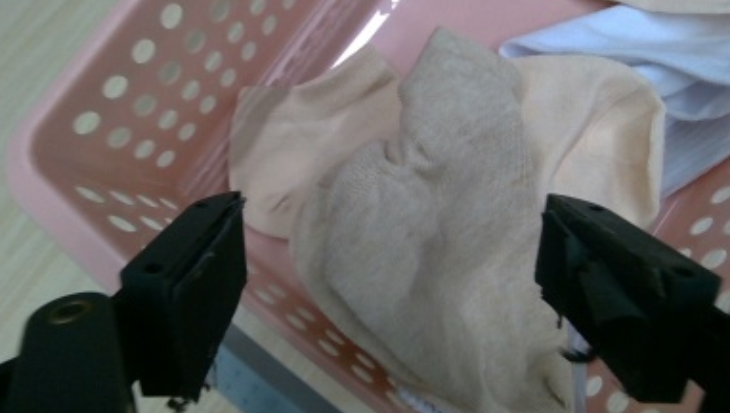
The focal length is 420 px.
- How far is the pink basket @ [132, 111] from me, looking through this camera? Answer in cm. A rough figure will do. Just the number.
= 15
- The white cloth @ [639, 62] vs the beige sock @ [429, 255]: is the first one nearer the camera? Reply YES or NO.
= NO
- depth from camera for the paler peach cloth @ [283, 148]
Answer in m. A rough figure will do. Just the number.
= 0.19
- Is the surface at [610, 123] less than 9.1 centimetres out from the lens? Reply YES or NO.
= NO
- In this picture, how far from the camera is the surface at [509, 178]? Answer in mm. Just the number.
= 139
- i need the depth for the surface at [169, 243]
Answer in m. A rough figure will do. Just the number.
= 0.07
